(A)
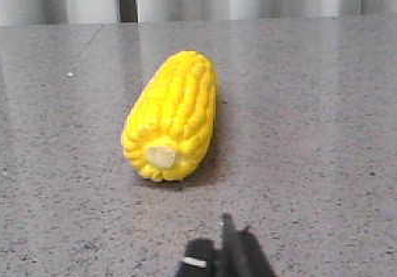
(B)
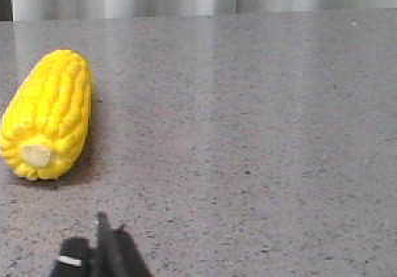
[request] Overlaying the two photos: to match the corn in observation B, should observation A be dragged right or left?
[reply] Left.
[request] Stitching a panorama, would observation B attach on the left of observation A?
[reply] No.
